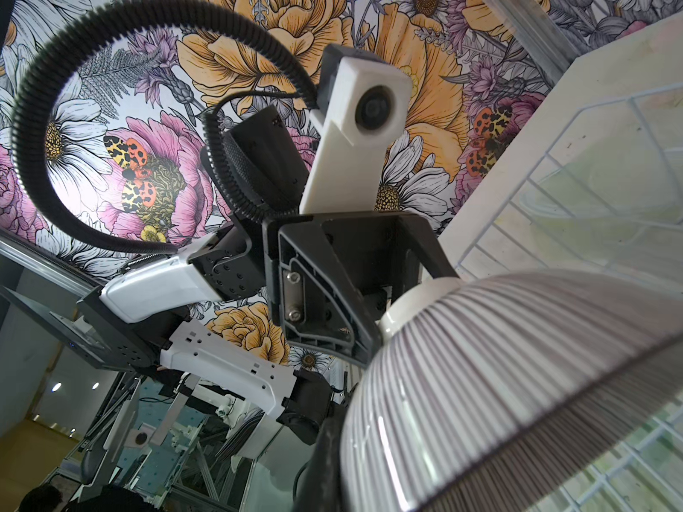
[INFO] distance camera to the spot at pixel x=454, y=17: 0.609 metres
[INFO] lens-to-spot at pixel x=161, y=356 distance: 0.406 metres
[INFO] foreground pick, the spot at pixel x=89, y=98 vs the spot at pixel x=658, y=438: the spot at pixel x=658, y=438
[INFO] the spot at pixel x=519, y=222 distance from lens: 0.436 metres
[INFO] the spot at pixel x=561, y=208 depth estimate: 0.375 metres
